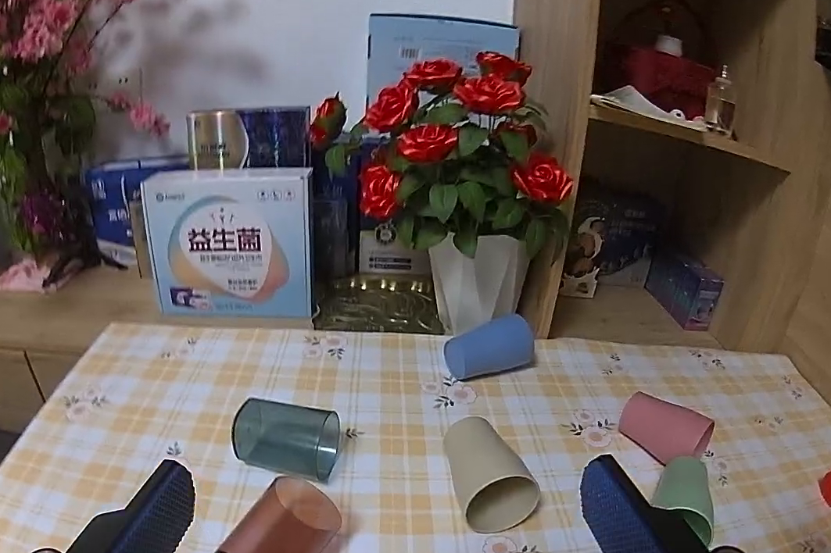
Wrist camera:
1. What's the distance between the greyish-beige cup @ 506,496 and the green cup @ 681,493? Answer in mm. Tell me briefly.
Roughly 170 mm.
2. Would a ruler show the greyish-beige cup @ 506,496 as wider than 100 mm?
no
